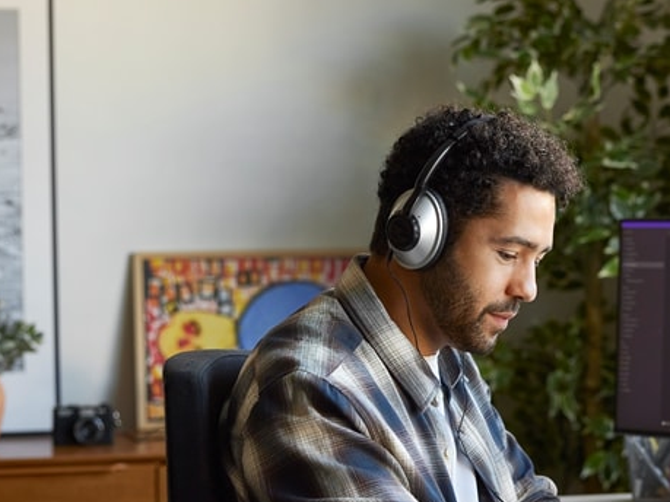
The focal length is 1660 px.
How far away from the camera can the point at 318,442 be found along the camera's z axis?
1708mm

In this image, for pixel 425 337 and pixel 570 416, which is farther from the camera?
pixel 570 416

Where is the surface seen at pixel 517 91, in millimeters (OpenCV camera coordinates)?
(387, -340, 3514)

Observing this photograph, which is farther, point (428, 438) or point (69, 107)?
point (69, 107)

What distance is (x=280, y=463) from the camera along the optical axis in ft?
5.60

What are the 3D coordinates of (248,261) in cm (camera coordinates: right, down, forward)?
(-20, 3, 393)

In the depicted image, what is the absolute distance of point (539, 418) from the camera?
3795mm

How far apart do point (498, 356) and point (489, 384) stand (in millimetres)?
84

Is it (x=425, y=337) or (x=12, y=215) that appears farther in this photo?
(x=12, y=215)

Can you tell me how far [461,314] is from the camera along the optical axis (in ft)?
6.31

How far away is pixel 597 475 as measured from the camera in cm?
358

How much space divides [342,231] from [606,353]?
713 mm

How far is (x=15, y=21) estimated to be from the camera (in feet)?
12.7

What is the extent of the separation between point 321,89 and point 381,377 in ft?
7.10

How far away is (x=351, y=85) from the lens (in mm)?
3972

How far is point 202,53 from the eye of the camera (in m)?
3.95

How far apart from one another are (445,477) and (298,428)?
0.24m

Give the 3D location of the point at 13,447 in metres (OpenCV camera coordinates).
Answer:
(-0.70, 0.43, 3.69)

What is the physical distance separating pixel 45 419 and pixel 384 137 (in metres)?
1.03

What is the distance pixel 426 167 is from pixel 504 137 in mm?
99

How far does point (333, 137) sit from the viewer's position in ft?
13.0
